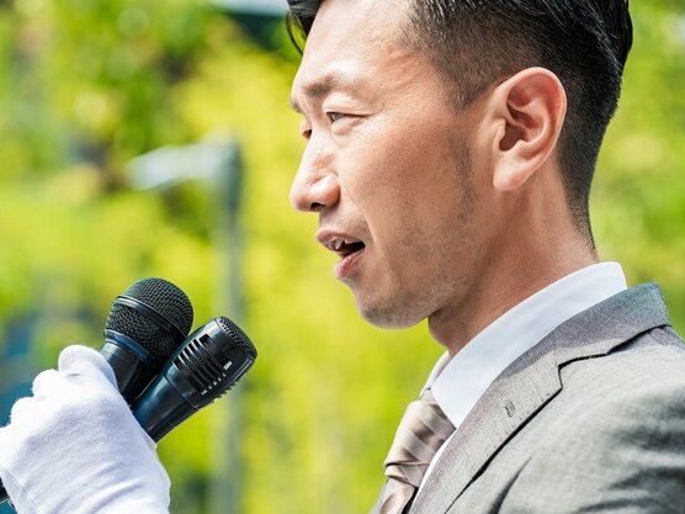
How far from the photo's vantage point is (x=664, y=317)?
2.07 meters

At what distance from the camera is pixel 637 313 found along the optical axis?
2037 millimetres

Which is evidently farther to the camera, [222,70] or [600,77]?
[222,70]

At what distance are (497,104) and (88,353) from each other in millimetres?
826

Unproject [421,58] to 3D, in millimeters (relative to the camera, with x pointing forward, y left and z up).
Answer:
(2127, -139, 346)

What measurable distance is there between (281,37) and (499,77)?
725 cm

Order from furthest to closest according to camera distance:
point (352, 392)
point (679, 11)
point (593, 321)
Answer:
1. point (352, 392)
2. point (679, 11)
3. point (593, 321)

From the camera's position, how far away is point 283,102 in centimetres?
1136

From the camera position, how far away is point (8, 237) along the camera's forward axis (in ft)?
28.1

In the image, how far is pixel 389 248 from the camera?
209 centimetres

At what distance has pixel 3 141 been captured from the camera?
8799 mm

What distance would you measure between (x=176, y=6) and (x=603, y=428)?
705 centimetres

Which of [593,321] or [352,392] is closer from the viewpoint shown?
[593,321]

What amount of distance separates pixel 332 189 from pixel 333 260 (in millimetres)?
8373

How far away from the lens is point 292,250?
1153 centimetres

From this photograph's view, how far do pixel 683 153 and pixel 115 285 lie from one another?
15.4 feet

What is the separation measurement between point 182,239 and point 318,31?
376 inches

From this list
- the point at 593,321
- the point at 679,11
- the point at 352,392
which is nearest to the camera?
the point at 593,321

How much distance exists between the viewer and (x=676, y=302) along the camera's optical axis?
426 inches

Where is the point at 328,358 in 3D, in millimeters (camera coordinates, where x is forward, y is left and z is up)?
(10913, 127, -906)

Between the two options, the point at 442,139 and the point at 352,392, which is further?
the point at 352,392

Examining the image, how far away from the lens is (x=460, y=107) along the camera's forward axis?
2.09 meters

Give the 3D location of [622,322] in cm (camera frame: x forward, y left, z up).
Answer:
(201, -46, -11)
